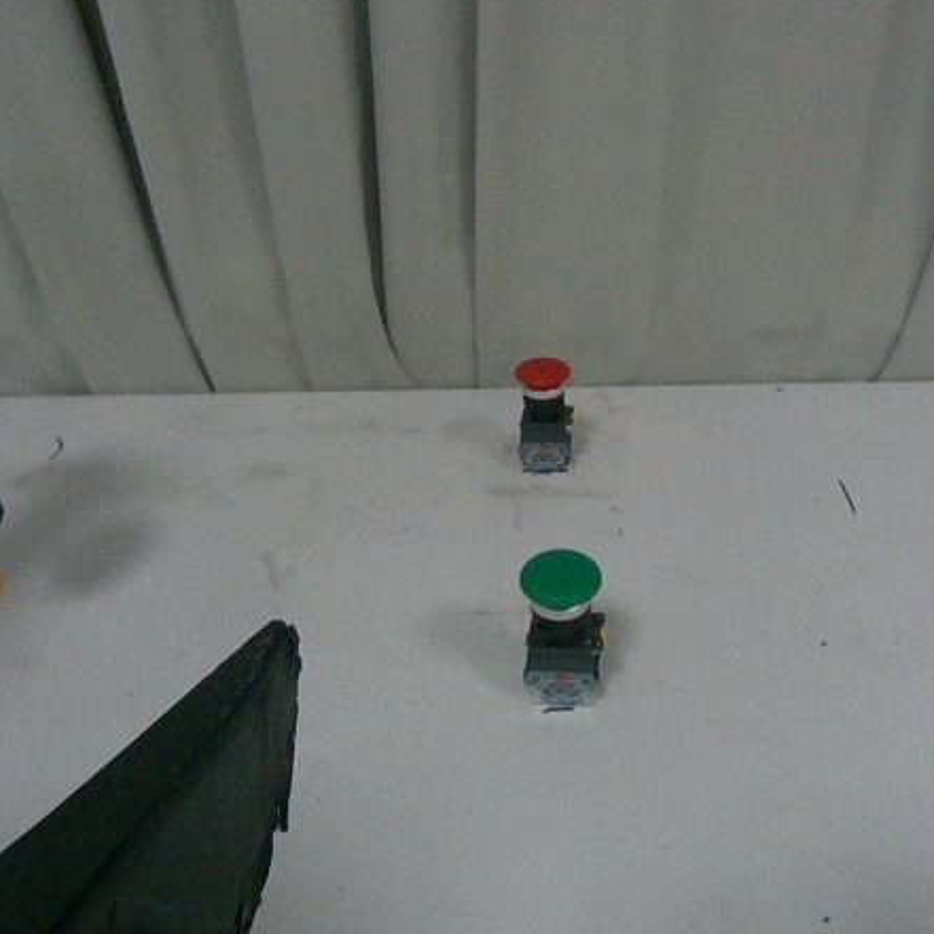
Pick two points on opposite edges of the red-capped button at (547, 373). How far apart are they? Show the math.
Actual size ≈ 3.7 cm
Opposite edges: (515, 373), (570, 373)
Size in the image = 570 - 515 = 55 px
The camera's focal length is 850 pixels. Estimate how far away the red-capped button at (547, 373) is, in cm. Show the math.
Depth = focal length * actual size / size in the image = 850 * 3.7 / 55 = 57.2 cm
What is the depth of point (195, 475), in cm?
60.8
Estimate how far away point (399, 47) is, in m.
0.534
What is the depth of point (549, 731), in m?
0.405
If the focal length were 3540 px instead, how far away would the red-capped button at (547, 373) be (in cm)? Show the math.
Depth = focal length * actual size / size in the image = 3540 * 3.7 / 55 = 238.1 cm
